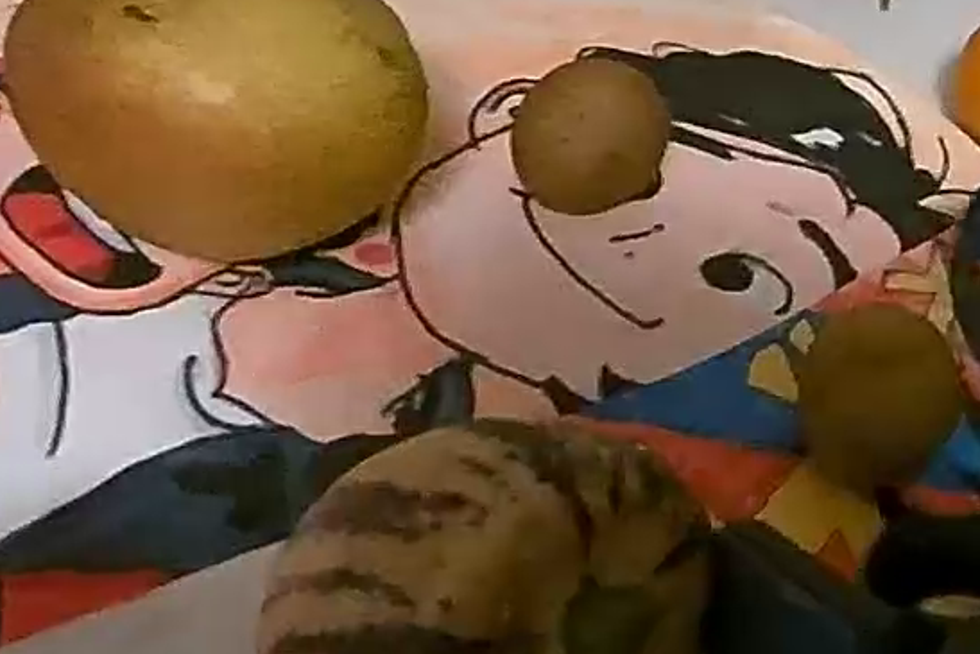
The width across the brown kiwi near (592, 126) works out to 0.030 m.
In the real scene, the brown kiwi near (592, 126) and the striped tan-and-brown round fruit near (482, 611) are separated by 0.121 m, point to point.
The brown kiwi near (592, 126) and the striped tan-and-brown round fruit near (482, 611) differ in depth, and the closer of them is the striped tan-and-brown round fruit.
